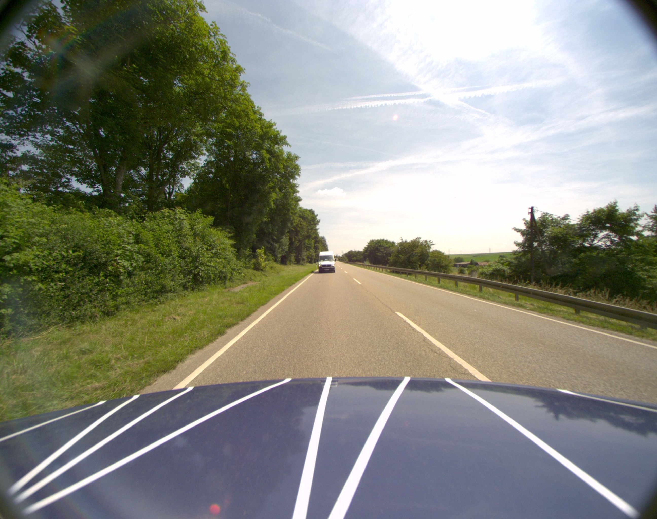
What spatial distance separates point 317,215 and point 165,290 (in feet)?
175

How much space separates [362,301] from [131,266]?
24.5ft

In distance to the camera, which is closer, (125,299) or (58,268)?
(58,268)

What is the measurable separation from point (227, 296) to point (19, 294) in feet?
18.9

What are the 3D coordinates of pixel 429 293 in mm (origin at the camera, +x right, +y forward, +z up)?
(4802, 11161, -1527)

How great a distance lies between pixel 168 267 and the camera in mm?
8281

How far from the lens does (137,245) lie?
7239 millimetres

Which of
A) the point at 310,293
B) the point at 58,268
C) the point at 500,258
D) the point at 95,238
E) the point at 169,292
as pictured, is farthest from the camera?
the point at 500,258

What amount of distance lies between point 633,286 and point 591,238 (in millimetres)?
4996

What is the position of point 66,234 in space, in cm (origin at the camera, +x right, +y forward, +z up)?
(-612, 535, 64)

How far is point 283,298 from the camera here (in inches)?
400

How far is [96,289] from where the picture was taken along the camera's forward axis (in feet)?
19.2

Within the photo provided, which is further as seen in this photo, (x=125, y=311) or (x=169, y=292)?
(x=169, y=292)

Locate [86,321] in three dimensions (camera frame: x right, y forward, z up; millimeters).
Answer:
(-5692, 5402, -1386)

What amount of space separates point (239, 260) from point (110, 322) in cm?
1287

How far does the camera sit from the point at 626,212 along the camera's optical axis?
21.5m

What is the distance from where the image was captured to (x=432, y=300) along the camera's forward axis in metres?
9.24

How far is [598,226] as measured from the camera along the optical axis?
2207 centimetres

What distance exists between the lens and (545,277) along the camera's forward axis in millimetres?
23917

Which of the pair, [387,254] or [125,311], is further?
[387,254]

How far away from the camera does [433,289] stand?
42.8 ft

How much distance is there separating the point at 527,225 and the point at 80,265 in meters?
36.6

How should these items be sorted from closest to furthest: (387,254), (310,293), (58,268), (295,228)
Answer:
1. (58,268)
2. (310,293)
3. (295,228)
4. (387,254)
